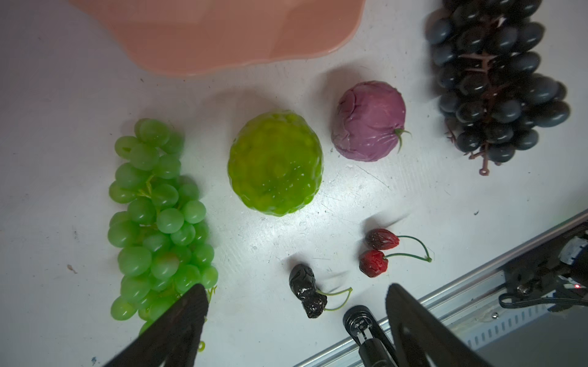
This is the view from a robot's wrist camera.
In this shot, which object is closer to the gripper's fingertips, the mauve ball near x=372, y=109 or the lime-green ball near x=276, y=152?
=> lime-green ball
right or left: where does the fruit bowl near x=180, y=37 have to go to get to the mauve ball near x=372, y=109?
=> right
Gripper should close in on the fruit bowl near x=180, y=37. Down or up in the image?
=> up
